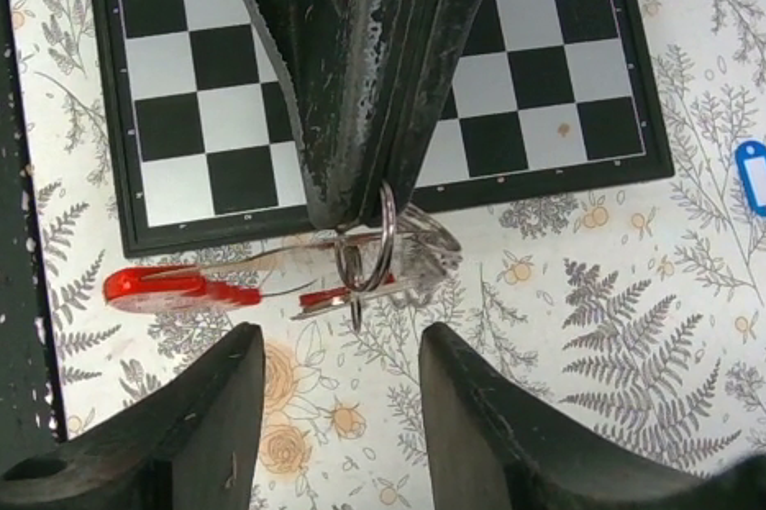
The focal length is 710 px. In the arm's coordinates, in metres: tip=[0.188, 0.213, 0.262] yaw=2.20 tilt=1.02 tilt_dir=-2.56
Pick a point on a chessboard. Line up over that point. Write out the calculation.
Chessboard: at (548, 128)
Going straight down, the gripper lands at: (309, 349)
Offset right in the picture: about 0.136 m
Offset up in the picture: about 0.126 m
Picture right, in the arm's axes = (cos(yaw), sin(yaw)) = (cos(2.20), sin(2.20)) = (-0.589, 0.808)
Picture up, in the arm's axes = (-sin(yaw), cos(yaw)) = (-0.808, -0.589)
Move = offset right * picture right + offset up * picture up = 0.136 * (-0.589, 0.808) + 0.126 * (-0.808, -0.589) = (-0.182, 0.036) m
Target = tip + move = (0.188, 0.213) + (-0.182, 0.036) = (0.006, 0.249) m
Distance to move = sqrt((-0.182)^2 + 0.036^2) = 0.186 m
Lined up before the move (within 0.02 m)? 0.186 >= 0.02, so no
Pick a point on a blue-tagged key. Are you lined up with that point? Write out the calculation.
Blue-tagged key: at (760, 177)
Going straight down, the gripper lands at: (309, 349)
Offset right in the picture: about 0.278 m
Offset up in the picture: about 0.105 m
Picture right, in the arm's axes = (cos(yaw), sin(yaw)) = (cos(2.20), sin(2.20)) = (-0.589, 0.808)
Picture up, in the arm's axes = (-sin(yaw), cos(yaw)) = (-0.808, -0.589)
Move = offset right * picture right + offset up * picture up = 0.278 * (-0.589, 0.808) + 0.105 * (-0.808, -0.589) = (-0.249, 0.163) m
Target = tip + move = (0.188, 0.213) + (-0.249, 0.163) = (-0.061, 0.376) m
Distance to move = sqrt((-0.249)^2 + 0.163^2) = 0.298 m
Lined up (within 0.02 m)? 0.298 >= 0.02, so no
